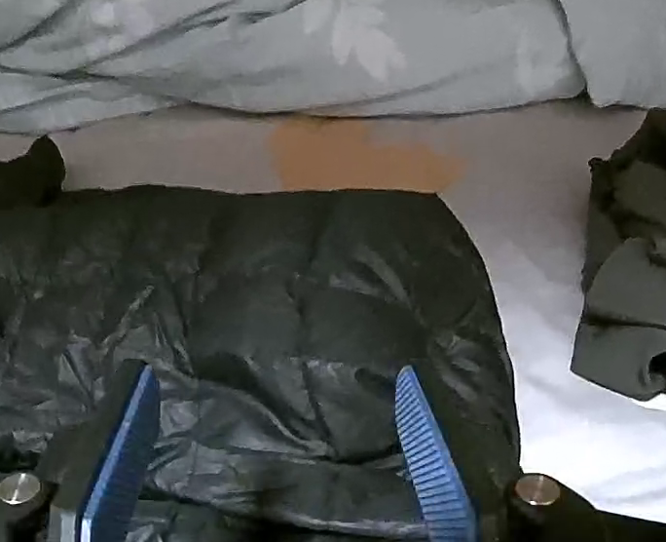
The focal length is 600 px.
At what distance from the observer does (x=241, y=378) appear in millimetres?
215

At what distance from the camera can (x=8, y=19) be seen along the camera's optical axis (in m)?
0.39

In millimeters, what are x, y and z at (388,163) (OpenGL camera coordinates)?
(38, 73, -404)

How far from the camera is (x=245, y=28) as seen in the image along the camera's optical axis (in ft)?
1.29

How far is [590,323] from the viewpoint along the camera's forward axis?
26.7cm

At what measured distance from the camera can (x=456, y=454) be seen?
88mm

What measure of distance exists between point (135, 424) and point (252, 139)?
1.152 feet

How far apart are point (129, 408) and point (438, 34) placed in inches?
15.56

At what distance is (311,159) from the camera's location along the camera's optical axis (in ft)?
1.33

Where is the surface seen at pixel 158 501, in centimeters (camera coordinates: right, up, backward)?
(-5.7, -7.8, -18.4)

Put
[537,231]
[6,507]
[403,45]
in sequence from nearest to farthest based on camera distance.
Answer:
[6,507] → [537,231] → [403,45]

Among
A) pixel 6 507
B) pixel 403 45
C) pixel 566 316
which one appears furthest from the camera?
pixel 403 45

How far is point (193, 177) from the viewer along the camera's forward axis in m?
0.39

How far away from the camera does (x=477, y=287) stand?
0.812ft

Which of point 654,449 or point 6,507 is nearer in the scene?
point 6,507

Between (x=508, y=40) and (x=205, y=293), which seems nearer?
(x=205, y=293)

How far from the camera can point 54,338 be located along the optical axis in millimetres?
247

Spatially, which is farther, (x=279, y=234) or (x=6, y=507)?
(x=279, y=234)

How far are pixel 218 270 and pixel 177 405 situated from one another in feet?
0.21

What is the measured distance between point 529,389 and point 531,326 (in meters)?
0.04

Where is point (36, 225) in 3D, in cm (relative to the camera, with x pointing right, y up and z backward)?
(-16.0, 2.2, -29.5)

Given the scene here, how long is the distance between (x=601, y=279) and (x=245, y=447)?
174 mm

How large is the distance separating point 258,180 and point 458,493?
331 mm
